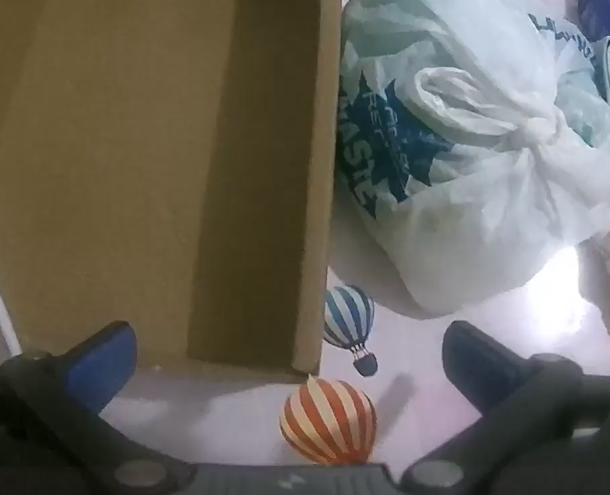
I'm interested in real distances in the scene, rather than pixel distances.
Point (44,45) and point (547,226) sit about 41.2 cm from each other.
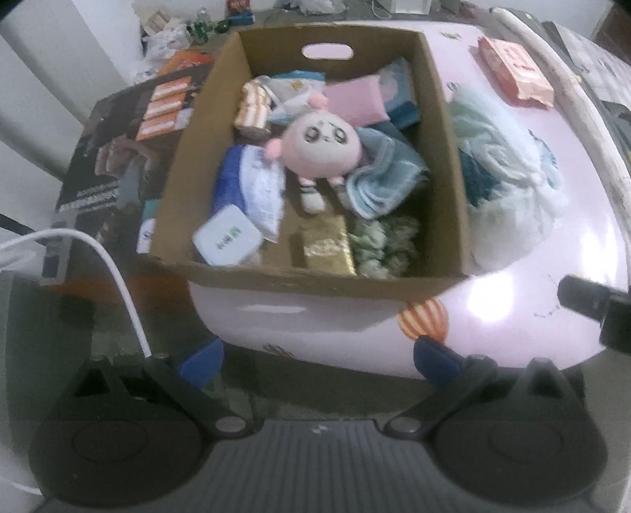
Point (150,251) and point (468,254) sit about 28.1 cm from each other.
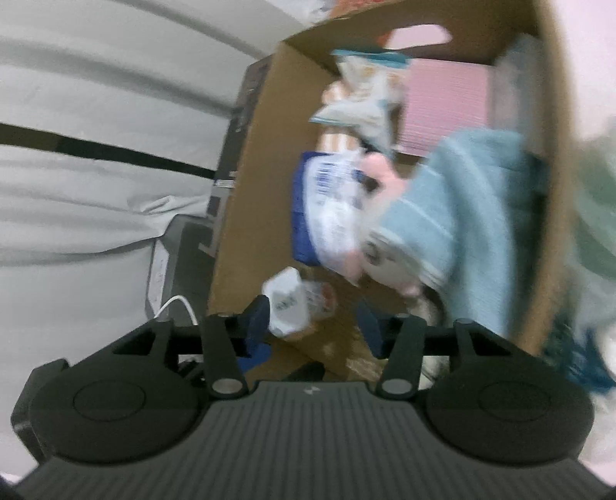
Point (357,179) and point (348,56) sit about 13.9 cm from each other.
